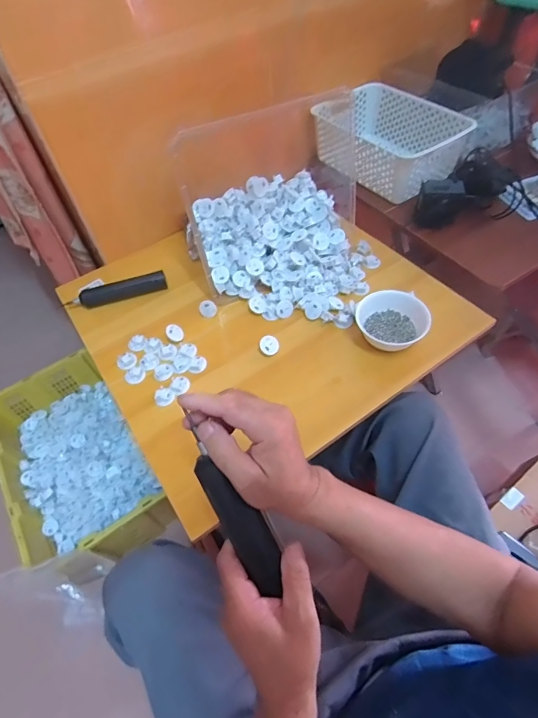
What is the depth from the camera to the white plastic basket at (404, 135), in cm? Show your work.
Edge pixels: (311, 107), (448, 175)
Real size across the view ≈ 34.3 cm
Apparent size = √((448 - 311)² + (175 - 107)²) = 153 px
Focal length ≈ 400 px
Depth = focal length · real size / apparent size = 400 · 34.3 / 153 = 89.7 cm
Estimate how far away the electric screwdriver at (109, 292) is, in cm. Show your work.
Edge pixels: (63, 304), (166, 280)
Real size across the view ≈ 20.5 cm
Apparent size = √((166 - 63)² + (304 - 280)²) = 106 px
Depth = focal length · real size / apparent size = 400 · 20.5 / 106 = 77.4 cm
